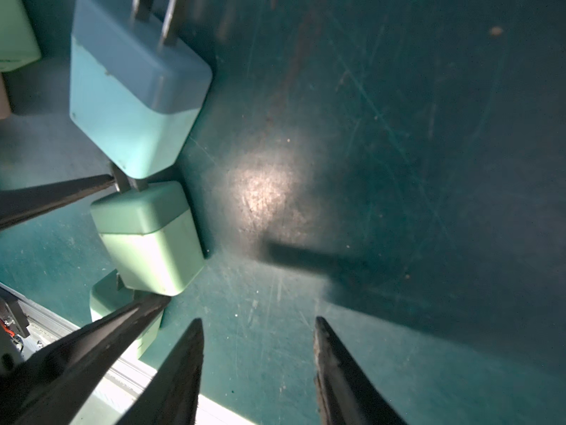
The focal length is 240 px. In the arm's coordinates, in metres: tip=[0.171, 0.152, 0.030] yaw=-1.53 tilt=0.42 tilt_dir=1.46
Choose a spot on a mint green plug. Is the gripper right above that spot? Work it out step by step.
Mint green plug: pixel (149, 239)
Where the gripper would land: (284, 295)
Error right in the picture ≈ -0.052 m
Error up in the picture ≈ 0.032 m
Picture right, in the arm's axes = (cos(yaw), sin(yaw)) = (cos(-1.53), sin(-1.53)) = (0.041, -0.999)
Picture up, in the arm's axes = (-sin(yaw), cos(yaw)) = (0.999, 0.041)
Move = error right × picture right + error up × picture up = -0.052 × (0.041, -0.999) + 0.032 × (0.999, 0.041) = (0.030, 0.053) m
Goal = tip + move = (0.171, 0.152) + (0.030, 0.053) = (0.201, 0.205) m
Length of the move = √(0.030² + 0.053²) = 0.061 m
Lined up (within 0.02 m)? 0.061 ≥ 0.02, so no
